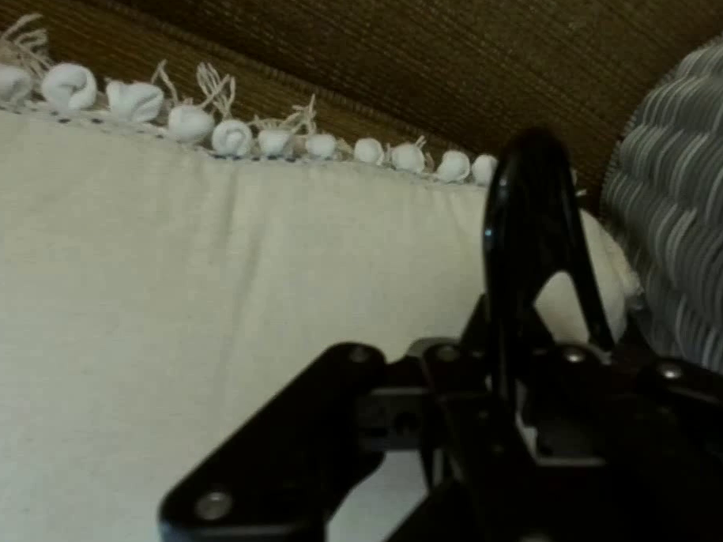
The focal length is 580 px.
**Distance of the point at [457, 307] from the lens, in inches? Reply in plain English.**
The depth is 8.2 inches.

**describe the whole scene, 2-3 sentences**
A white cushion with a row of knotted, fringed tassels along its top edge fills much of the view, lying against brown woven fabric. A grey ribbed, woven-looking item sits at the right edge. The black gripper with metal screws is in the foreground at the bottom and right.

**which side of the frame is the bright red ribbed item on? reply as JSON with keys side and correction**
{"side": "right", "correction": "the ribbed item is grey, not red"}

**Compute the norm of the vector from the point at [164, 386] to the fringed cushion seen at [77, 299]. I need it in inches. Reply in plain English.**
About 1.4 inches, straight-line.

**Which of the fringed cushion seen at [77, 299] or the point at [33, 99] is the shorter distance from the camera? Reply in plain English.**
The fringed cushion seen at [77, 299] is the nearer one.

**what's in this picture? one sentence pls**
A black gripper over a white cushion with knotted tassels on brown fabric, with a grey ribbed item at the right.

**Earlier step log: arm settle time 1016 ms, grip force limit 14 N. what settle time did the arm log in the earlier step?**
1016 ms

